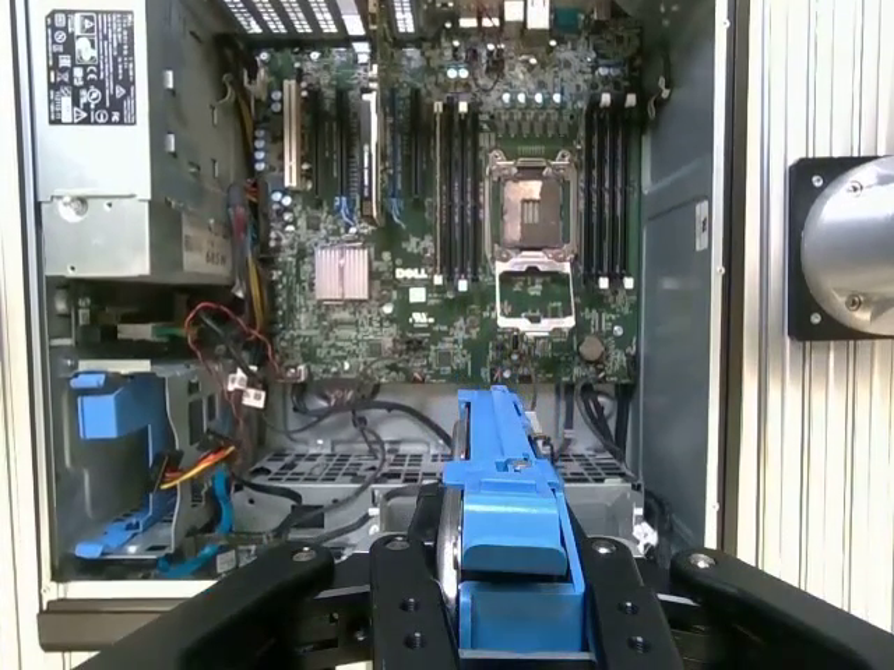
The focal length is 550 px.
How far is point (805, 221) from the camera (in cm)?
47.3
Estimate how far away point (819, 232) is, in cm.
46.0
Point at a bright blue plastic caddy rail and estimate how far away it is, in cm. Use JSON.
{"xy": [504, 487], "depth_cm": 11.6}
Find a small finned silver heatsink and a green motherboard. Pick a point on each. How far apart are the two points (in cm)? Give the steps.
Small finned silver heatsink: pixel (341, 272), depth ≈ 45.3 cm
Green motherboard: pixel (447, 237), depth ≈ 45.7 cm
Difference across the image ≈ 9.3 cm
Depth difference = 45.7 − 45.3 = 0.4 cm
Total distance = √(difference across the image² + depth difference²) = √(9.3² + 0.4²) = 9.3 cm
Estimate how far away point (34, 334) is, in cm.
31.8
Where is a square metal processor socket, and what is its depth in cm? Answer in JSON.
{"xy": [534, 203], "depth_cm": 45.6}
